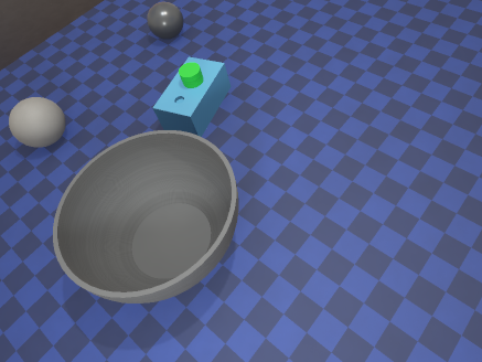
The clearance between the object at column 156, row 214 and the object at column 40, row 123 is 14.0 centimeters.
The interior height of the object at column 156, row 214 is 8.0 centimeters.
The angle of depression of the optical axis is 56 deg.
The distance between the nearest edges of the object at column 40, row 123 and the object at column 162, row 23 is 18.4 centimeters.
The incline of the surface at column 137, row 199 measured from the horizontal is 50 deg.
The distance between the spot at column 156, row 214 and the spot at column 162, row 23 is 31.1 centimeters.
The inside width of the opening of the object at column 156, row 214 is 16.7 centimeters.
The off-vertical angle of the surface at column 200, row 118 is 0 deg.
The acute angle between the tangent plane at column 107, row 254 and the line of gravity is 38 deg.
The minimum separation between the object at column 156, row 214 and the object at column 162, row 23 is 25.6 centimeters.
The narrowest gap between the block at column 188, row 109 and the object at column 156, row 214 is 5.7 centimeters.
